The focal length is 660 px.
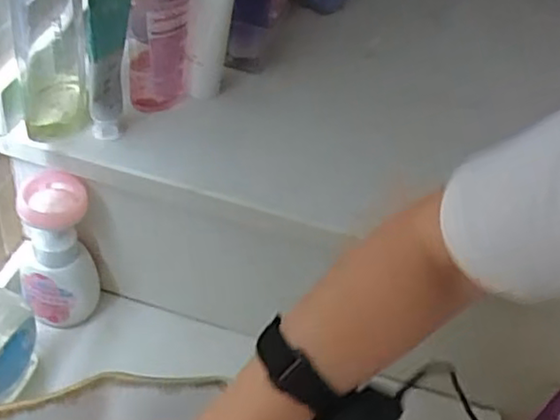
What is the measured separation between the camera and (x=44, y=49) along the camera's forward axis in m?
0.606

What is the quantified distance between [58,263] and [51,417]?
8.14 inches

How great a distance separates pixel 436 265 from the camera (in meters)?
0.392

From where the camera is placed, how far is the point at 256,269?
0.632 meters

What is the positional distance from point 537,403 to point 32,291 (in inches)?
20.83

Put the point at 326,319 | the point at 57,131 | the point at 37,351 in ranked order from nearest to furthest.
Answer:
the point at 326,319, the point at 57,131, the point at 37,351

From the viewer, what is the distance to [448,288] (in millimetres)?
397

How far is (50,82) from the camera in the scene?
24.56 inches

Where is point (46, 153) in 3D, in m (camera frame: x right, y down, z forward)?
(-0.216, -0.052, 0.592)

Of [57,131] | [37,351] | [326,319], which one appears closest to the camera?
[326,319]

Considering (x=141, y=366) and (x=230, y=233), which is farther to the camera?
(x=141, y=366)

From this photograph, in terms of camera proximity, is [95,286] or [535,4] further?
[535,4]

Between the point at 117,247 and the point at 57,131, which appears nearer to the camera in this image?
the point at 57,131

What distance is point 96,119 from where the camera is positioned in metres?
0.592

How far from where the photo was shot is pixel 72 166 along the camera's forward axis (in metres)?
0.598

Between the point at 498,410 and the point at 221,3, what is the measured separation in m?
0.504

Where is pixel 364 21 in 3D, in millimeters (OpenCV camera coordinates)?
(116, -263, 932)

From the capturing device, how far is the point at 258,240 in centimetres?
59.9

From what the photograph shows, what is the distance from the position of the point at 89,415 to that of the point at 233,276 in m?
0.215

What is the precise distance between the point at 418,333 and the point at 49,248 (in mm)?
383

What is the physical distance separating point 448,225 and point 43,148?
0.389 meters

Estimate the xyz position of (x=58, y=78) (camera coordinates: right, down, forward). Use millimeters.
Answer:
(-214, -127, 619)

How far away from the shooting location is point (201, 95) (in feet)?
2.228
